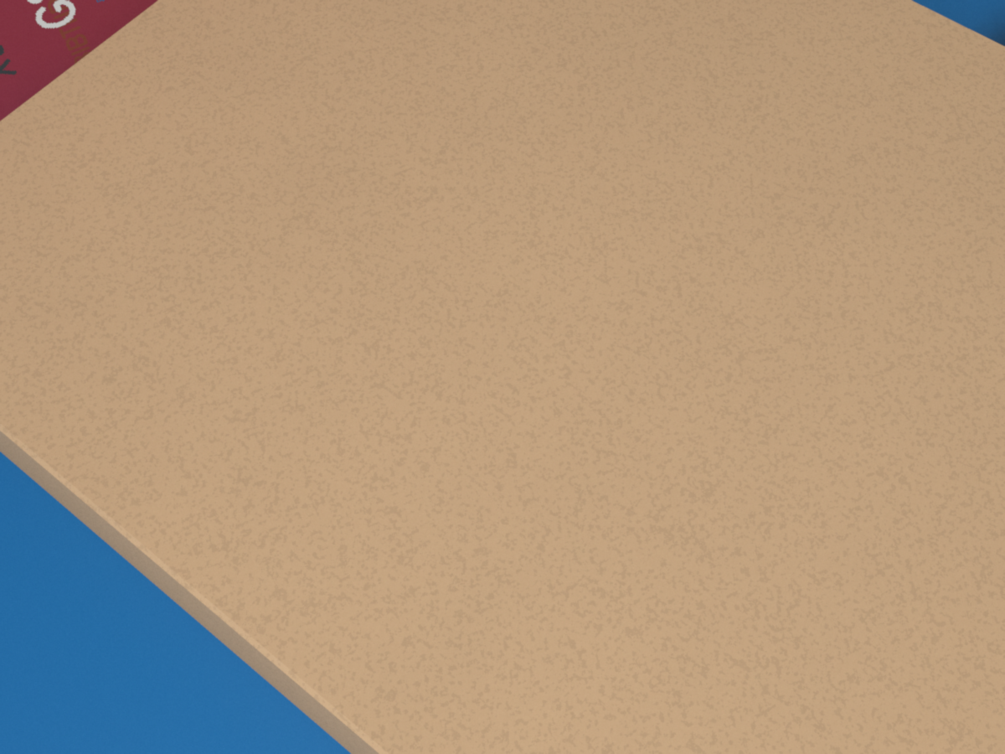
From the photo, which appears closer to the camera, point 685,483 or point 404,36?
point 685,483

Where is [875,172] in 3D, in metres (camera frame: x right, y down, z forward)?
(0.069, -0.038, 0.194)

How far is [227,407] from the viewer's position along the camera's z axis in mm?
170

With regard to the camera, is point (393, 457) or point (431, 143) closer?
point (393, 457)

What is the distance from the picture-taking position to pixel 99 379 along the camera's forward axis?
0.173m

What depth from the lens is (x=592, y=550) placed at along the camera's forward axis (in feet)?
0.524

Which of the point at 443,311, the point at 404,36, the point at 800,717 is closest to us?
the point at 800,717

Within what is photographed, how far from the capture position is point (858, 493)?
0.540 feet

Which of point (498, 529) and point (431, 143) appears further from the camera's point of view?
point (431, 143)

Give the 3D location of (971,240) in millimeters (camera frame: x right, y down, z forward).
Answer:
(84, -24, 187)

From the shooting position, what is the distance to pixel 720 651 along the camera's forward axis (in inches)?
6.01

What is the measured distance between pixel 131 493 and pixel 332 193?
6.4 centimetres

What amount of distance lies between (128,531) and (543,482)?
0.211 ft

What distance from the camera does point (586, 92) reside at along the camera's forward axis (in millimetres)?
203

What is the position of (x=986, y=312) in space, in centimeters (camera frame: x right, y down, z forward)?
(8.3, -1.1, 18.0)

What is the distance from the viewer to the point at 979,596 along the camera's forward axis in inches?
6.18

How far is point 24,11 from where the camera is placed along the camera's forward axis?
0.272 metres

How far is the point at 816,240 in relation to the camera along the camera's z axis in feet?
0.613

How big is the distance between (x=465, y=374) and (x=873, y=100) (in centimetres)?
9.8

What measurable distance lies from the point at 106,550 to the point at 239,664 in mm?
42

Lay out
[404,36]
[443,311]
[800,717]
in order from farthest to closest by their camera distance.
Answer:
[404,36], [443,311], [800,717]

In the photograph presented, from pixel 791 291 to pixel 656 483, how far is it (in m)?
0.044

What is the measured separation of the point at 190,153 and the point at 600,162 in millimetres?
76
